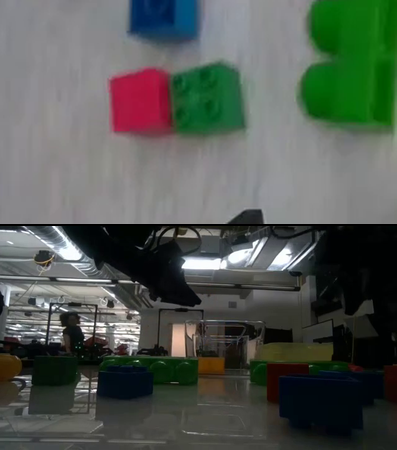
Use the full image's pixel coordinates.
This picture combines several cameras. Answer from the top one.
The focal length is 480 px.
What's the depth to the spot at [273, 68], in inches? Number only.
9.9

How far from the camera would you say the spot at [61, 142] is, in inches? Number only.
12.8

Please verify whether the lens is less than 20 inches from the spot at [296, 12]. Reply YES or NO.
YES

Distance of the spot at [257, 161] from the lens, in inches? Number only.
9.8

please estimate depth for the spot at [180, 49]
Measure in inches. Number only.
11.2

